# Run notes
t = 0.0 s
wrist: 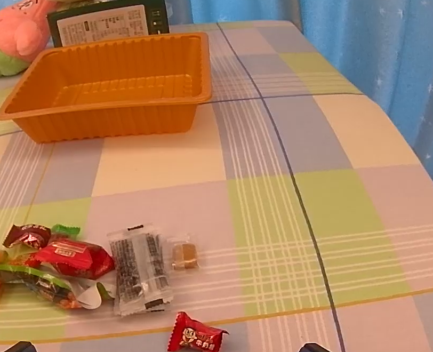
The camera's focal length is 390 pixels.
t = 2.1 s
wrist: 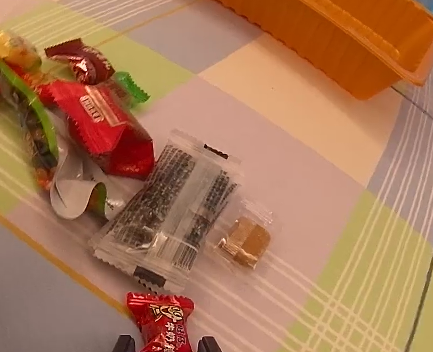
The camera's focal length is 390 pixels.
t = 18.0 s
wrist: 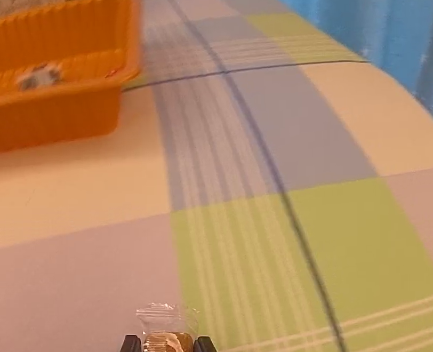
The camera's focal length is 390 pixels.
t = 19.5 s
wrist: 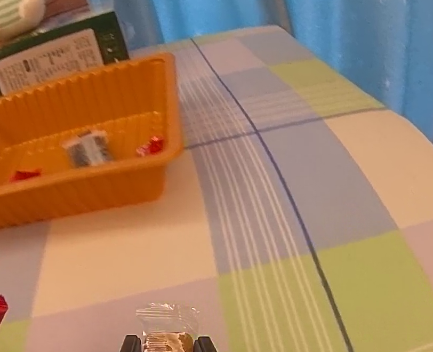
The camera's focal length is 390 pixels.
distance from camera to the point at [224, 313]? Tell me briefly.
It's 9.9 inches away.
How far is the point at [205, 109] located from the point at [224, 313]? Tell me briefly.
Just about 11.3 inches.
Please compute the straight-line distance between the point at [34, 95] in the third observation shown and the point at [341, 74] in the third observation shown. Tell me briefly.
It comes to 11.3 inches.
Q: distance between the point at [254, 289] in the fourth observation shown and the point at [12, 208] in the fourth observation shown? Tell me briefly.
~8.9 inches
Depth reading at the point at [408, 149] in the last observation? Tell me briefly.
About 14.6 inches from the camera.
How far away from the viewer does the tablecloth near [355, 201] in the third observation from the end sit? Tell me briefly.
About 10.3 inches.
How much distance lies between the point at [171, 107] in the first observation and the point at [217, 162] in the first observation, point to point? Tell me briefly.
That's roughly 3.3 inches.
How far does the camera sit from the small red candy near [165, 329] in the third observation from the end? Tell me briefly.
It's about 5.7 inches away.
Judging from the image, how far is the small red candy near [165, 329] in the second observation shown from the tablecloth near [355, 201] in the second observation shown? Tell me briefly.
Around 6.7 inches, point to point.
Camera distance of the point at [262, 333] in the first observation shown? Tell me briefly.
Looks like 11.2 inches.
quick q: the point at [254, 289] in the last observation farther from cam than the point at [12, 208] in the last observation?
no
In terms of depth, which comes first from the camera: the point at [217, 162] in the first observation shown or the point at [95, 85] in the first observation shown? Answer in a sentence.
The point at [217, 162] in the first observation shown is in front.
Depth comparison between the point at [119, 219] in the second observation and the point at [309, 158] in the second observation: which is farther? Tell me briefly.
It's the point at [309, 158] in the second observation.
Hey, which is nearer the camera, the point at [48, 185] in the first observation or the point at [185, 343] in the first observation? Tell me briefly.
I'd say the point at [185, 343] in the first observation.
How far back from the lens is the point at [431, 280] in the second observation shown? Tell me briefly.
Depth: 9.6 inches.
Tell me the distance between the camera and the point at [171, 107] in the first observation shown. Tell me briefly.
18.3 inches from the camera.
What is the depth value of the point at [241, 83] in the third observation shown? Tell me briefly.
It's 14.5 inches away.
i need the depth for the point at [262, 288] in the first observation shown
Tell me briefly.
Around 12.5 inches.
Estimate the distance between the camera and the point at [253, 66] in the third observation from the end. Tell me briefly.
I'd say 12.6 inches.
